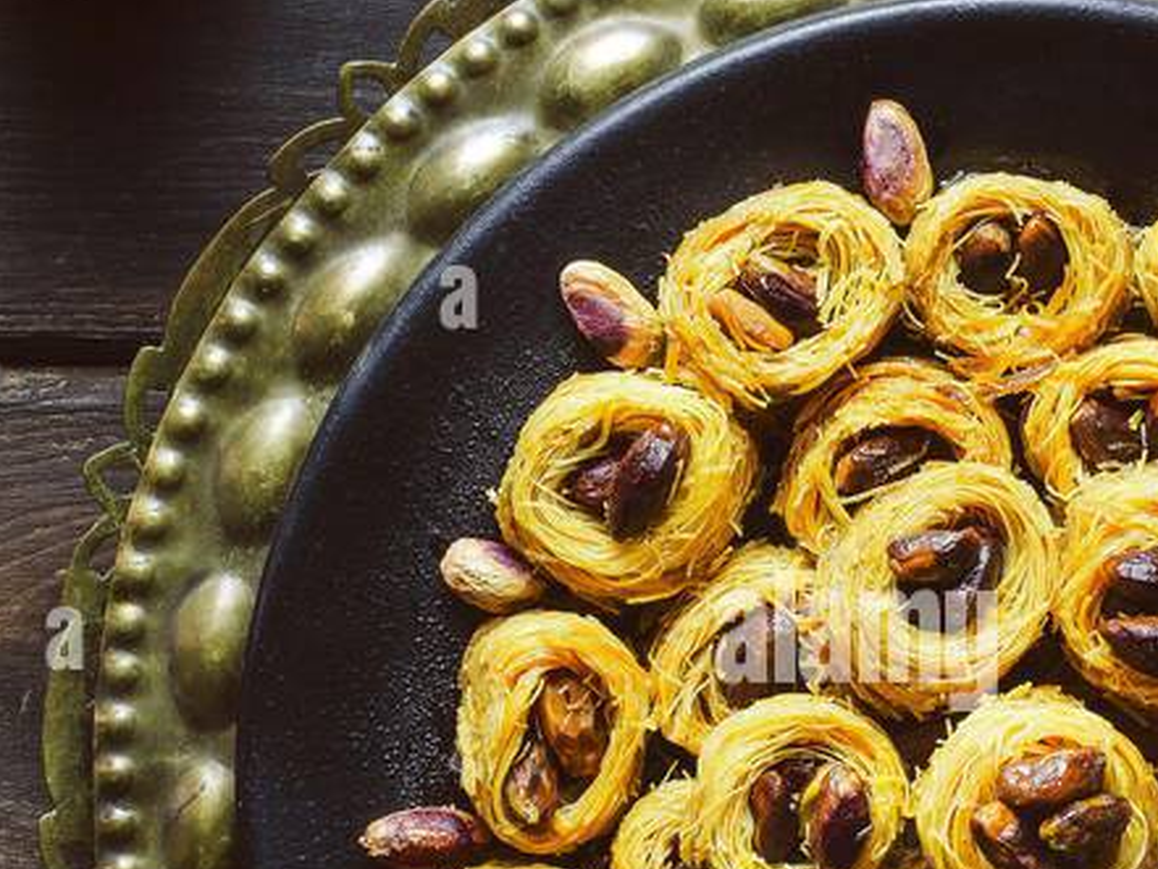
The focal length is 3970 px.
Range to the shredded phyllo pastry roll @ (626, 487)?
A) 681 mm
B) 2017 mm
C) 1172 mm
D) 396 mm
A

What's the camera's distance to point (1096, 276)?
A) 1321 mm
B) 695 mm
B

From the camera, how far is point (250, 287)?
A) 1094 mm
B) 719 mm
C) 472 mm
B

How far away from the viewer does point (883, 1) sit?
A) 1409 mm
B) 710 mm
B

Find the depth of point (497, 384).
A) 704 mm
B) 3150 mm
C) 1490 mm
A

